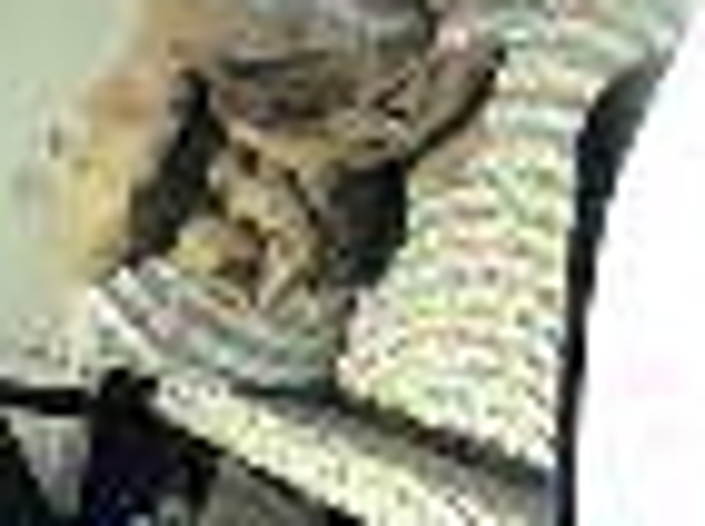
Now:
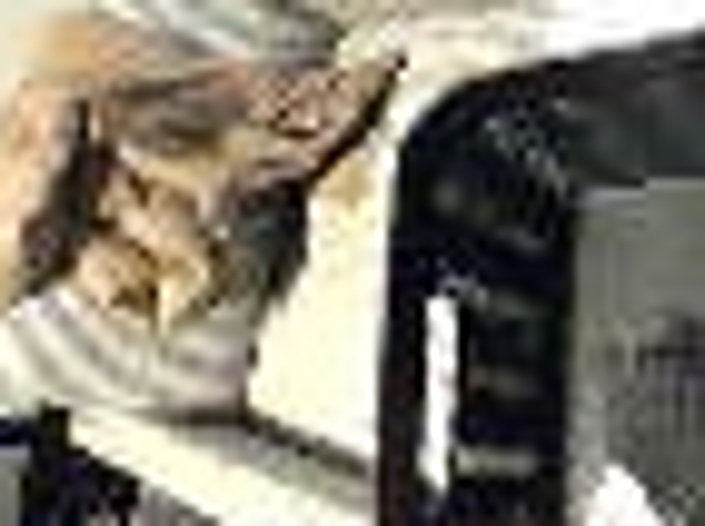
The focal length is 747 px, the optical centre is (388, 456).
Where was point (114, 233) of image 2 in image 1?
[221, 205]
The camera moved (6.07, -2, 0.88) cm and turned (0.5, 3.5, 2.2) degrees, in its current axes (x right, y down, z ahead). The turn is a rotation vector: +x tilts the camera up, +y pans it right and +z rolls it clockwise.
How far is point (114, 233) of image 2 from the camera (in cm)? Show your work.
In image 1: (221, 205)
Lens distortion: too large to triangulate
Depth by eye: about 88.6 cm
